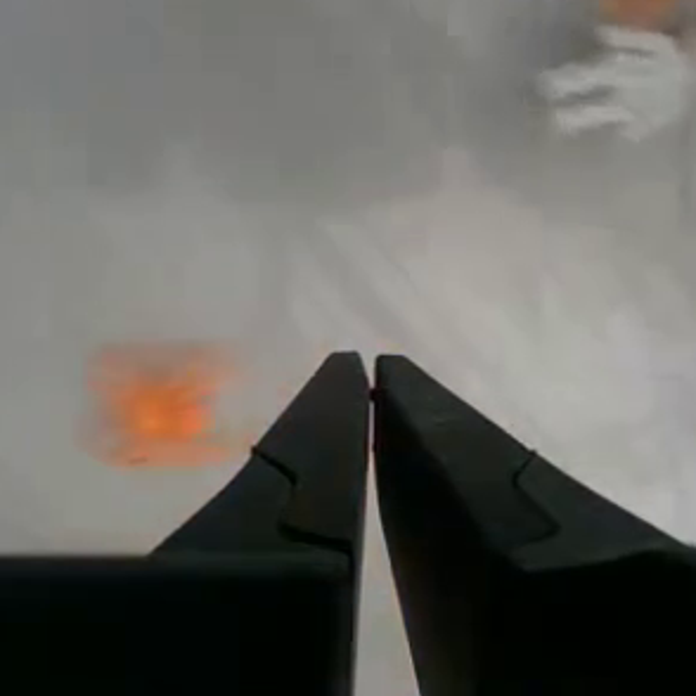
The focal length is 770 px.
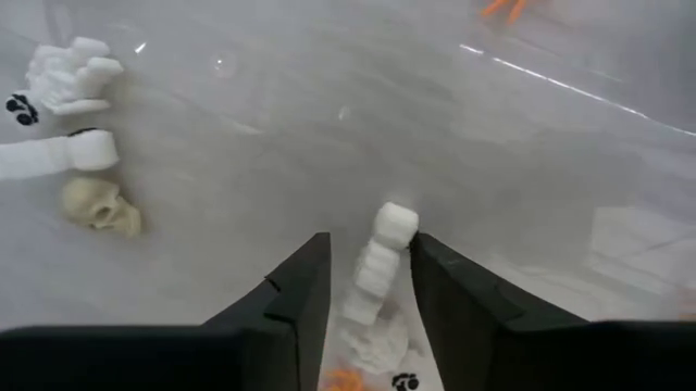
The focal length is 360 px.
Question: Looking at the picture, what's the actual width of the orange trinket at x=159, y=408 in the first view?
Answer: The orange trinket at x=159, y=408 in the first view has a width of 2.4 cm.

